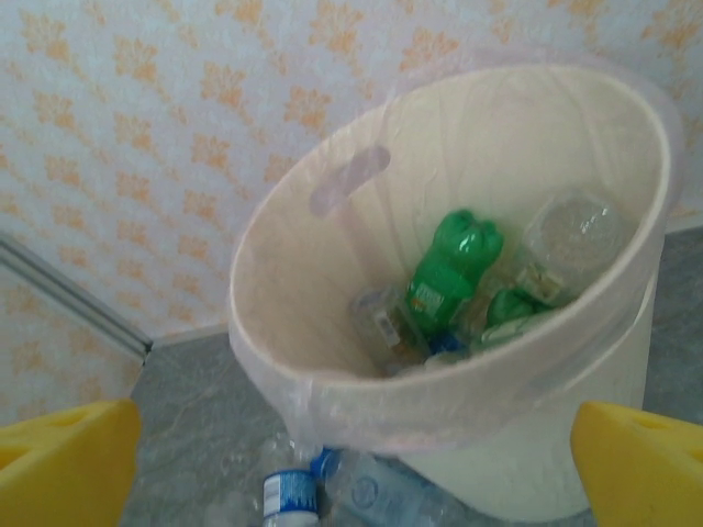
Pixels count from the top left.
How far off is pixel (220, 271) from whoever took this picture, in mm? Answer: Pixel (220, 271) sits about 699 millimetres away.
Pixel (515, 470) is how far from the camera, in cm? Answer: Its depth is about 25.7 centimetres.
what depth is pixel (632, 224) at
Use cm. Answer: I'd say 26.0 centimetres.
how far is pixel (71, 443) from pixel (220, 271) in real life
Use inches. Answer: They're about 25.6 inches apart.
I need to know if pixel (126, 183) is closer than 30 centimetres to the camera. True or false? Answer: false
